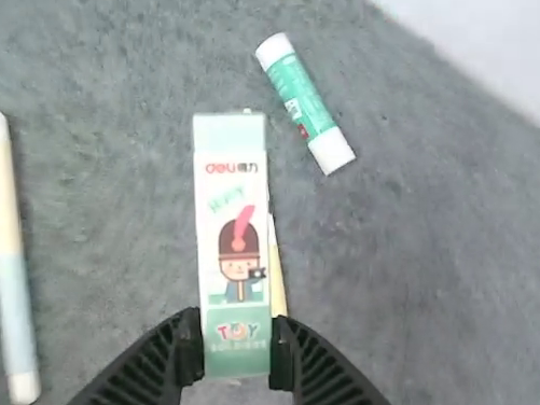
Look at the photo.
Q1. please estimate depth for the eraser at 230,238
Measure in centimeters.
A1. roughly 12.6 centimeters

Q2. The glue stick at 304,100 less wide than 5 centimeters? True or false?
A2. true

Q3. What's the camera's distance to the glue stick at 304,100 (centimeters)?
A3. roughly 28.2 centimeters

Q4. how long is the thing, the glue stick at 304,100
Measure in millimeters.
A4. roughly 85 millimeters

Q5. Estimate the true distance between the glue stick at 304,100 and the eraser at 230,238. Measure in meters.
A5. roughly 0.179 meters

